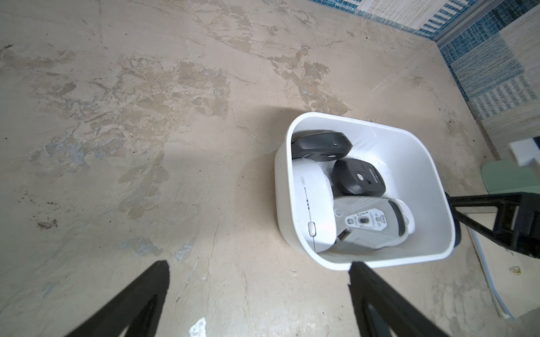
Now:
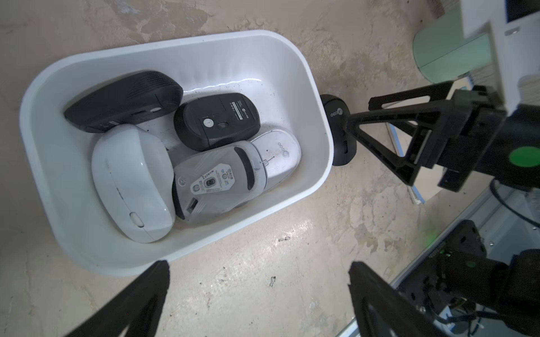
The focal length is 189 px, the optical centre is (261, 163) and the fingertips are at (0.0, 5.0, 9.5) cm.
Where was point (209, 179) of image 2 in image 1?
[362, 218]
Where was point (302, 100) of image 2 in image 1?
[419, 183]
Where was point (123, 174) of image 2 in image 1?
[313, 191]
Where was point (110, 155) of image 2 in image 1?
[305, 176]
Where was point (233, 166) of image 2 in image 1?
[386, 213]
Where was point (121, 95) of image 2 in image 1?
[327, 141]
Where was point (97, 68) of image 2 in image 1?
[314, 122]
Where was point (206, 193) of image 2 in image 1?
[359, 227]
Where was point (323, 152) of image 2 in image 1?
[443, 229]
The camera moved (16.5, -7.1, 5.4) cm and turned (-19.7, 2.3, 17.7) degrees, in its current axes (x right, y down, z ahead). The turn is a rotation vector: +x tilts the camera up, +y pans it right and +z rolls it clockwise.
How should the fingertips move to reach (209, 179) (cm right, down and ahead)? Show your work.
Match in image 1: (362, 218)
Lens distortion: small
With the camera's turn undone = (362, 218) rotated by (19.7, -2.3, -17.7) degrees = (353, 121)
Parallax in x = 353 - 209 = 144 px
Pixels from centre = 353 - 261 = 92 px
Depth = (focal length * move right - pixels from centre * move ahead) / parallax = (189 * 16.5 - 92 * 5.4) / 144 = (3118.5 - 496.8) / 144 = 2621.7 / 144 = 18.2 cm
Right of the camera = (x - centre x) * depth / focal length = (209 - 261) * 18.2 / 189 = -5.0 cm
Down from the camera = (y - centre y) * depth / focal length = (179 - 163) * 18.2 / 189 = 1.5 cm
From the fingertips = (right, down, depth) - fingertips = (-5.0, 1.5, 18.2) - (0.0, 5.0, 9.5) = (-5.0, -3.5, 8.7) cm
Between the fingers? no
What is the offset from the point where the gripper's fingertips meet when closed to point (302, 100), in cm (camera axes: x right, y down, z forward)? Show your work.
Match in image 1: (419, 183)
Lens distortion: small
With the camera's turn undone = (419, 183) rotated by (19.7, -2.3, -17.7) degrees = (405, 68)
Parallax in x = 405 - 302 = 103 px
Pixels from centre = 405 - 261 = 144 px
Depth = (focal length * move right - pixels from centre * move ahead) / parallax = (189 * 16.5 - 144 * 5.4) / 103 = (3118.5 - 777.6) / 103 = 2340.9 / 103 = 22.7 cm
Right of the camera ≈ 4.9 cm
Down from the camera ≈ -7.1 cm
From the fingertips = (right, down, depth) - fingertips = (4.9, -7.1, 22.7) - (0.0, 5.0, 9.5) = (4.9, -12.1, 13.2) cm
Between the fingers? no
